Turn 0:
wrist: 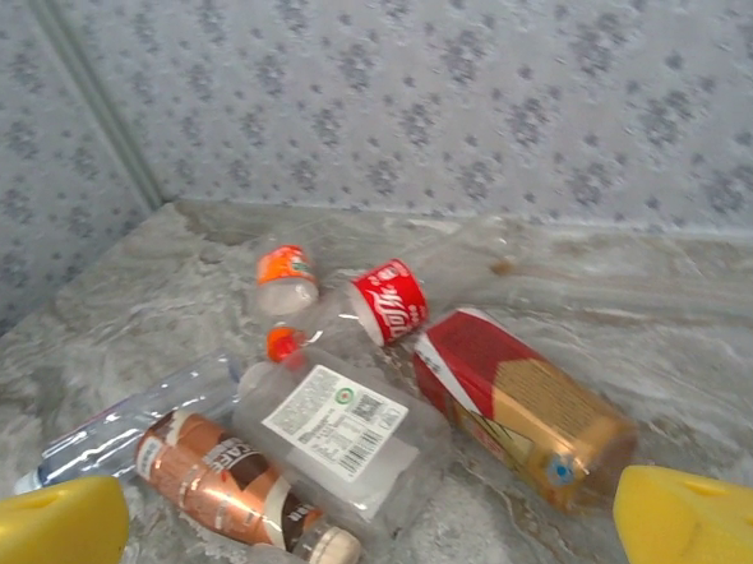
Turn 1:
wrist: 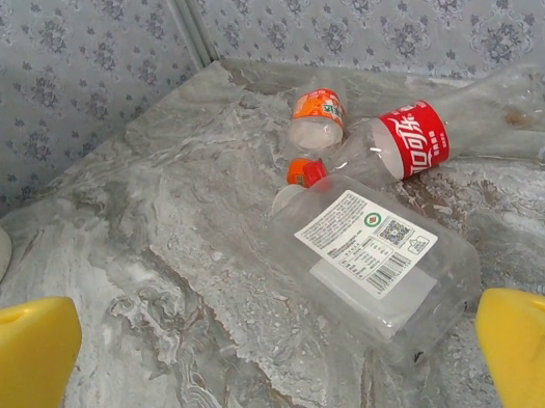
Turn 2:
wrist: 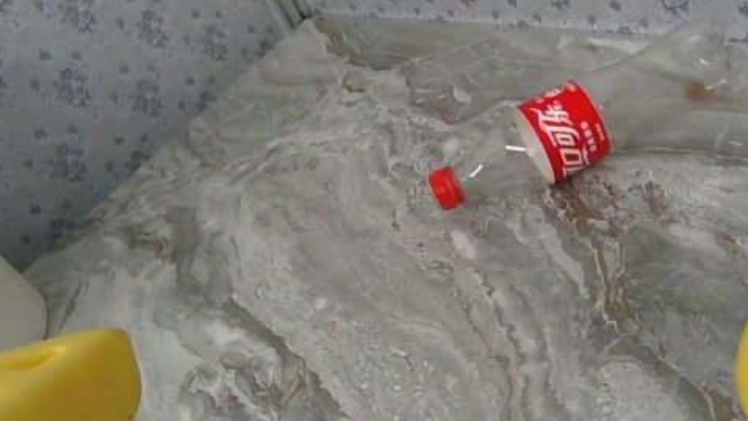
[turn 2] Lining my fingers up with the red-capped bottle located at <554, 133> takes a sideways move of 0.085 m to the right.
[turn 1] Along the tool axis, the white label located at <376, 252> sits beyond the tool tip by 0.152 m.
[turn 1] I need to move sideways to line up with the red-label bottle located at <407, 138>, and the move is 0.117 m to the right.
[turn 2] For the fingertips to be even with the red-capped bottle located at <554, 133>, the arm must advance 0.308 m.
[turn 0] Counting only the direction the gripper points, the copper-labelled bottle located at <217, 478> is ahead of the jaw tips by 0.166 m.
